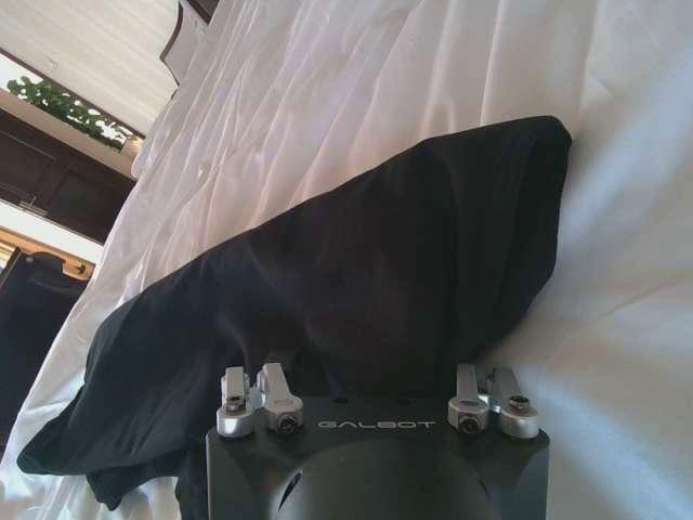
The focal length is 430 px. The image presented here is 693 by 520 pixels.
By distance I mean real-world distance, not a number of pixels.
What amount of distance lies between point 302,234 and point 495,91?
13.3cm

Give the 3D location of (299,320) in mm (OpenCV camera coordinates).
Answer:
(-24, 31, 236)

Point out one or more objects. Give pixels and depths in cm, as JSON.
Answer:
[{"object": "black T-shirt", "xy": [356, 272], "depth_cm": 21.0}]

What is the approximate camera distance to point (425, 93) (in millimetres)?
265

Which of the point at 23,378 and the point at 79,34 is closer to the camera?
the point at 23,378

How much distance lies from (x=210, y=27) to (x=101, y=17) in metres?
2.93

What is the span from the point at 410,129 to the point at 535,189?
115mm

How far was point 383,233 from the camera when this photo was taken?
0.668 ft

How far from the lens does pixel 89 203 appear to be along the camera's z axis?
4.44 meters

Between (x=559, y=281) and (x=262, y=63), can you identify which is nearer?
(x=559, y=281)

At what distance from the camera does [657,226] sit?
5.31 inches

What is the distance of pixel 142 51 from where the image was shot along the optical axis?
358.2 cm

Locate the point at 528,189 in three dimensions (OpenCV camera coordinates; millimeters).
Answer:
(74, -30, 167)

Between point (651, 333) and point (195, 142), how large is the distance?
718 millimetres

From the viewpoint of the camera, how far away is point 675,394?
115mm

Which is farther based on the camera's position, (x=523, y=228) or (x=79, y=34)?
(x=79, y=34)

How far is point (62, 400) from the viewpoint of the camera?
1.826 ft

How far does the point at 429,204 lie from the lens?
193 mm
